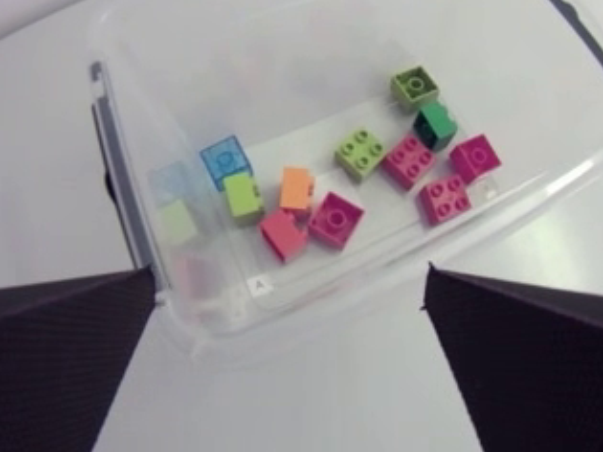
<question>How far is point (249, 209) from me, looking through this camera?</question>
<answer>I'd estimate 311 mm.</answer>
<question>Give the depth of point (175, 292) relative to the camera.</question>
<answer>Around 157 mm.</answer>
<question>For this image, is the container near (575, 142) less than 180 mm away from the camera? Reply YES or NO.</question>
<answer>NO</answer>
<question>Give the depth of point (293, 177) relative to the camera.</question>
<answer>I'd estimate 319 mm.</answer>
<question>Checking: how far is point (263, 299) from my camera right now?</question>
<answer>It's roughly 327 mm from the lens.</answer>
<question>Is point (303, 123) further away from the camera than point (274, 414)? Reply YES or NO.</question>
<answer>YES</answer>
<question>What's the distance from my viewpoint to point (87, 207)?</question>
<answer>About 346 mm.</answer>
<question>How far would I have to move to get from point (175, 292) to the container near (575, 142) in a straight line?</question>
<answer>Around 283 mm, point to point.</answer>
